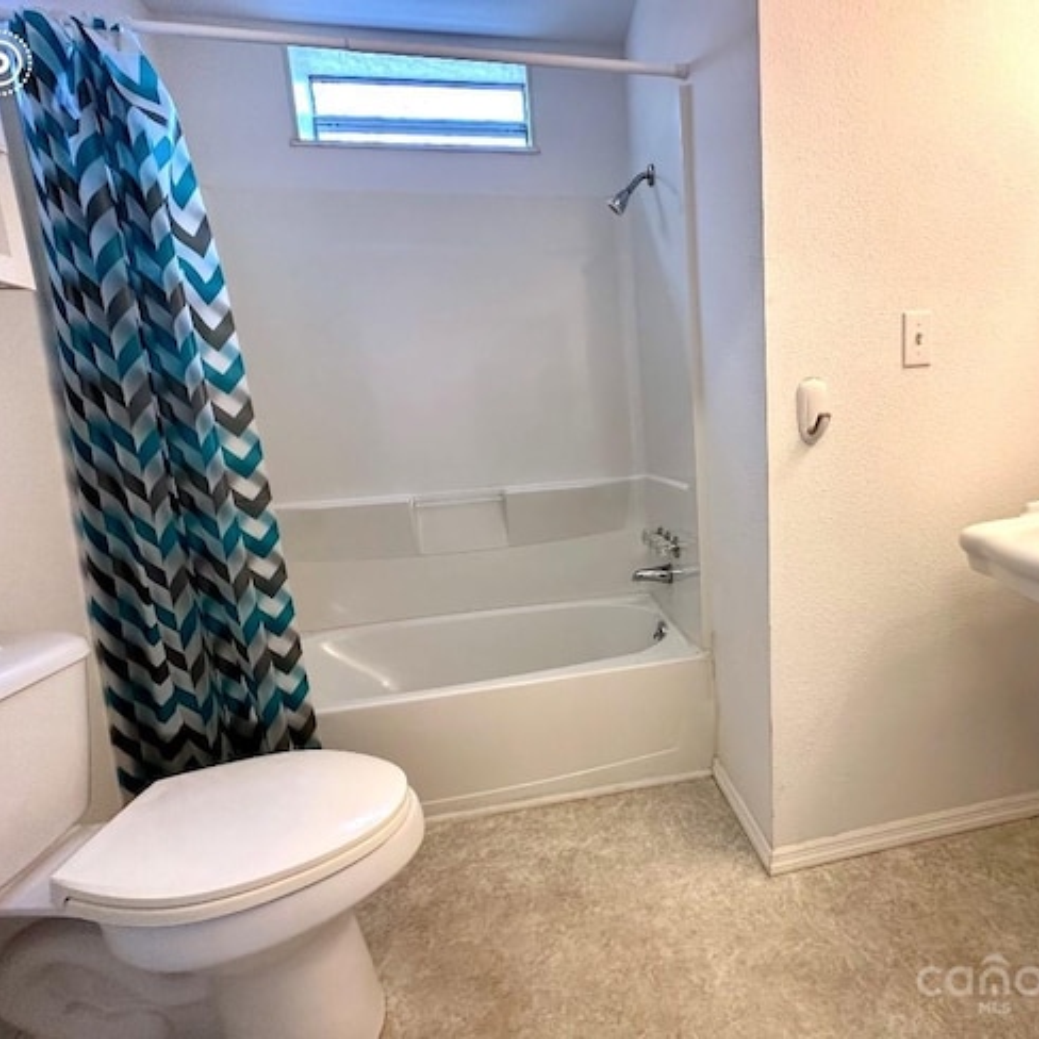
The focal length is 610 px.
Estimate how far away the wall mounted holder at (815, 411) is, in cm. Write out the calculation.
Edge pixels: (805, 378), (816, 443)
Actual span ≈ 12.9 cm
Span in the image = √((816 − 805)² + (443 − 378)²) = 66 px
Distance = focal length × actual span / span in the image = 610 × 12.9 / 66 = 119.2 cm
